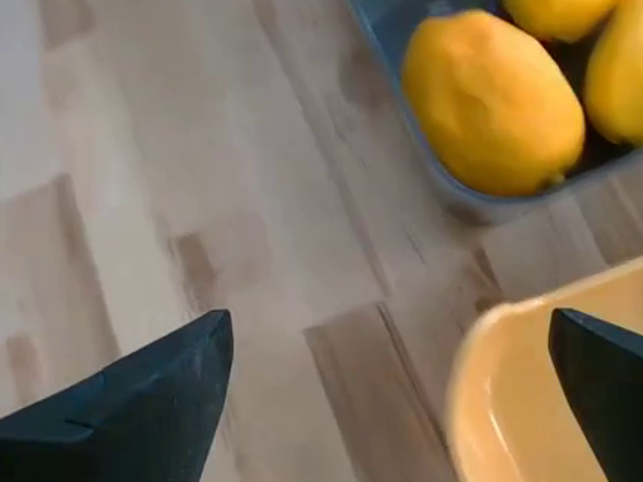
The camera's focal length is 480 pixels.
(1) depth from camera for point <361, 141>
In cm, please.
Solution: 22.4 cm from the camera.
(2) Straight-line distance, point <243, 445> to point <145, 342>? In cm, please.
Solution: ~6.7 cm
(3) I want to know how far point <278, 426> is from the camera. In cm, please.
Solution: Maybe 21.3 cm.
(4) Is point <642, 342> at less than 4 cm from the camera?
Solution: nope
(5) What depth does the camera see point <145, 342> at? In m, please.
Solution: Its depth is about 0.233 m.
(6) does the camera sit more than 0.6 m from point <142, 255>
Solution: nope
